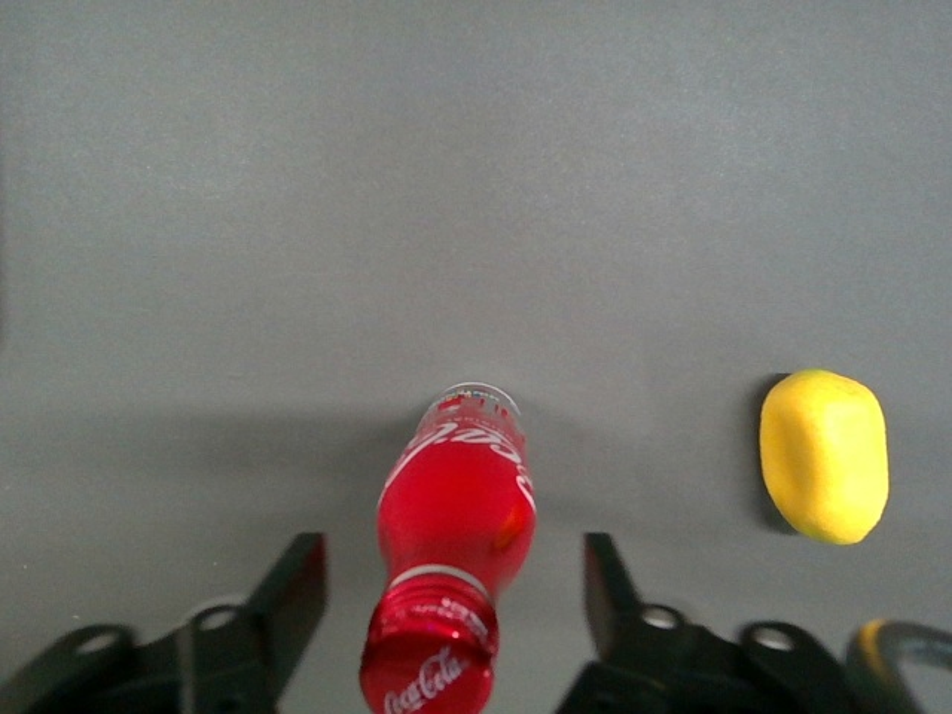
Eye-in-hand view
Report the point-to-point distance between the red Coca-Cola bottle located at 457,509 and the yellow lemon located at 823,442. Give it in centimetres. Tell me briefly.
My estimate is 19 centimetres.

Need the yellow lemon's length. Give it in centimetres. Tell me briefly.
Best guess, 8 centimetres.

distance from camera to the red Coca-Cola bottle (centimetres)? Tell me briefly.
It's 15 centimetres away.

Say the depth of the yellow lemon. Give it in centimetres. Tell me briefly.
I'd estimate 25 centimetres.

